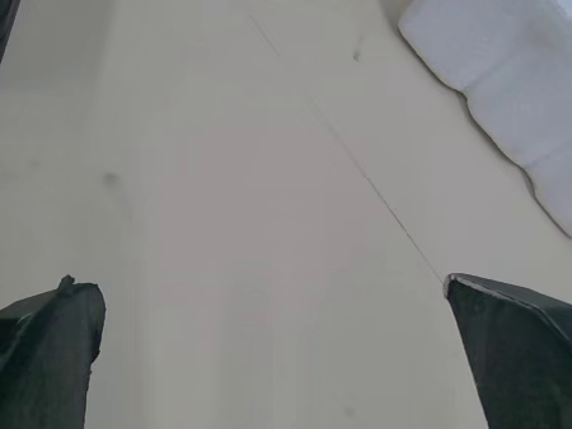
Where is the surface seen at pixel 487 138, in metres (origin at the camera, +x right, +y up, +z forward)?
(0.158, 0.059, 0.409)

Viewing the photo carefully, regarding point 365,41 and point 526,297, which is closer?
point 526,297

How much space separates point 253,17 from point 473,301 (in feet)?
0.871

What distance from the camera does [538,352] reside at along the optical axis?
0.072 meters

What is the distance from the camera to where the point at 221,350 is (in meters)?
0.195

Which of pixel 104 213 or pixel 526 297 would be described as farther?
pixel 104 213

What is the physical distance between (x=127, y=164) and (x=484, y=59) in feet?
0.959

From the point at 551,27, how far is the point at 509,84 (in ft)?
0.146

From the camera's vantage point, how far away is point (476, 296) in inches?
3.57

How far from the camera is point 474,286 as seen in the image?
9.1cm

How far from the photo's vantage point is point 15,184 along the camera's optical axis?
177 mm

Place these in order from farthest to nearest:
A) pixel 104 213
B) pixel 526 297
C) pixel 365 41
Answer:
pixel 365 41 → pixel 104 213 → pixel 526 297

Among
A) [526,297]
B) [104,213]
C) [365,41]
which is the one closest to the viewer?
[526,297]

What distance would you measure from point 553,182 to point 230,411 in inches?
12.94

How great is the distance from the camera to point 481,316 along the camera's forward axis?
8.9 centimetres

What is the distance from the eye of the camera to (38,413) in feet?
0.206

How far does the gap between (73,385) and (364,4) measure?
38.3 centimetres

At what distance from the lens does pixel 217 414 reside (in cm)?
18.2

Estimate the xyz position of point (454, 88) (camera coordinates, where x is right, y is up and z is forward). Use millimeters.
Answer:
(131, 99, 407)

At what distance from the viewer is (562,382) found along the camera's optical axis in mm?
67

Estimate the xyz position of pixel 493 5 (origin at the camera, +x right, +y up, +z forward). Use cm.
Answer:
(14.4, 14.6, 36.6)
